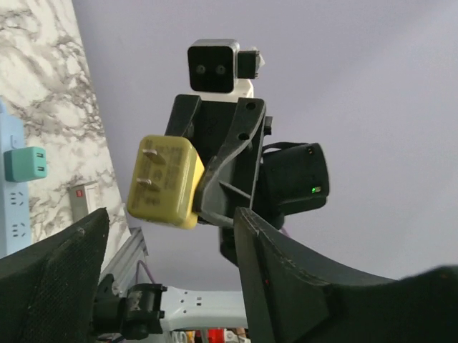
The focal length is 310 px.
Prompt: Assess: does a 27 centimetres forward motion of the gripper leave the fingertips short of the teal plug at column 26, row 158?
Response: Nope

Prompt: Which direction, right or left, takes the gripper closer to the teal plug?
Response: Left

